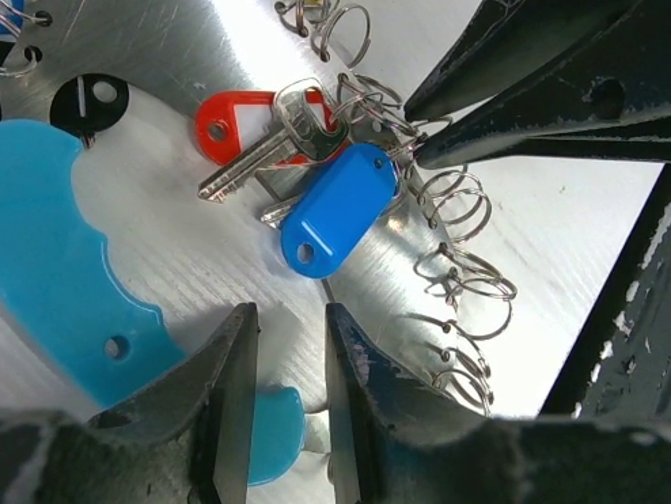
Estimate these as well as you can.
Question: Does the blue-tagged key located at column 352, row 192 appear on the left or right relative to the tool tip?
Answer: right

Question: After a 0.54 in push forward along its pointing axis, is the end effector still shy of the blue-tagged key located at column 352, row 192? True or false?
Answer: true

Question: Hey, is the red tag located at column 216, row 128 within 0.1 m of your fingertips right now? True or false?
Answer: true

